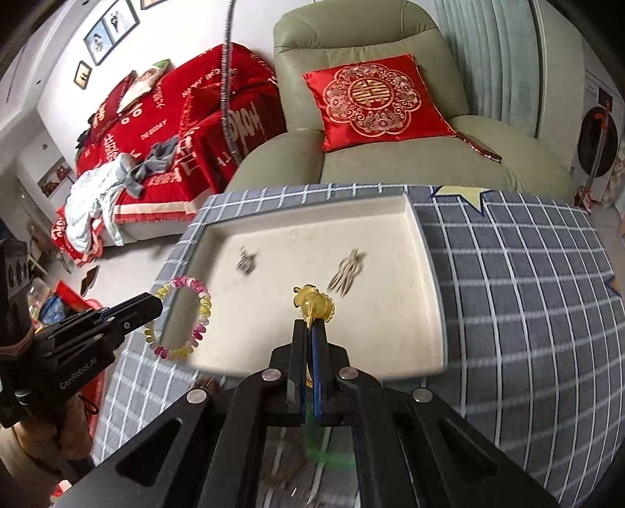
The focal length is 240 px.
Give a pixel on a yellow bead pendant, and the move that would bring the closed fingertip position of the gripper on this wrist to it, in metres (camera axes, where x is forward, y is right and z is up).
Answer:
(314, 303), offset (-0.010, 0.003, 0.018)

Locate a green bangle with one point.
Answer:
[330,455]

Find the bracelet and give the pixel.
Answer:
(197, 299)

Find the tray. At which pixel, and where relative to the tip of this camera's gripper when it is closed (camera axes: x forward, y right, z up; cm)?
(425, 289), offset (8.9, 11.8, 1.4)

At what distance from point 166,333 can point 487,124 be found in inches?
38.23

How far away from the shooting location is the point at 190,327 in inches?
10.76

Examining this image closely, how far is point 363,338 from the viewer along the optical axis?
0.21 meters

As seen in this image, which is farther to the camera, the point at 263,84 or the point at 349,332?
the point at 263,84

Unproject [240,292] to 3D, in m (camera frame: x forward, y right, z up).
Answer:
(0.284, -0.079, -0.031)

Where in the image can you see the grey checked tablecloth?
(527,281)

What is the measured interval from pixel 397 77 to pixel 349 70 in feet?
0.54

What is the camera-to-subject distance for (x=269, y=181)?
0.54 metres

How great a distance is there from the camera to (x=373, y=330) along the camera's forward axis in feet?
0.70

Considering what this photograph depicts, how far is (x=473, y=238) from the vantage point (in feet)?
0.79

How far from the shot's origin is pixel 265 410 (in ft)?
0.22

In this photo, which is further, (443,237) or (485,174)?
(485,174)

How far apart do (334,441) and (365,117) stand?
2.448 feet

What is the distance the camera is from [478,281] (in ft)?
0.69

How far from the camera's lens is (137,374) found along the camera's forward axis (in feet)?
0.84

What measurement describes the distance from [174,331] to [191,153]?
699 mm

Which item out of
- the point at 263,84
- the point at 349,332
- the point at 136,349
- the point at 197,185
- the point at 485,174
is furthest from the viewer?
the point at 263,84

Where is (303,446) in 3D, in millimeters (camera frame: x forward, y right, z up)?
(167, -2, -156)
